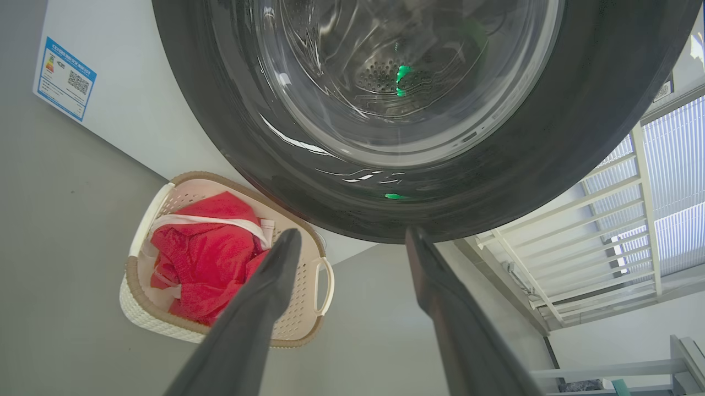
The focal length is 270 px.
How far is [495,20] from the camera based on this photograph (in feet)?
1.02

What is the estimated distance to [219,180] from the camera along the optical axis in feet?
1.42

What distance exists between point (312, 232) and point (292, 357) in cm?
26.5

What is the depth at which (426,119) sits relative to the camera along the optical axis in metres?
0.40

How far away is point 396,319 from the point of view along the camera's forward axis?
2.994ft

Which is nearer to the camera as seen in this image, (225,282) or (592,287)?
(225,282)

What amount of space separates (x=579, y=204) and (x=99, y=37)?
206.8 centimetres

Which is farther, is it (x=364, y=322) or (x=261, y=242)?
(x=364, y=322)

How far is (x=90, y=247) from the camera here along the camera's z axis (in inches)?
13.87

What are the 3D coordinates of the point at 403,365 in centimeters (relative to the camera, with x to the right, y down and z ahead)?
(16.1, 49.8, 84.3)

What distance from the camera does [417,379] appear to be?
0.87 metres

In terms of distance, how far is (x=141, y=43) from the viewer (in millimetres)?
321

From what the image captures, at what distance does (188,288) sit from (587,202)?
6.455 ft

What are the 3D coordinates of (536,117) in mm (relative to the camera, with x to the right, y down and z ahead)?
(235, -119, 334)

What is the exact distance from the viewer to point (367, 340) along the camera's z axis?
0.75 meters

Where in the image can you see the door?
[220, 138]

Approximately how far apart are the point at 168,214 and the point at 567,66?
0.58 m

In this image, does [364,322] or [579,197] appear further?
[579,197]
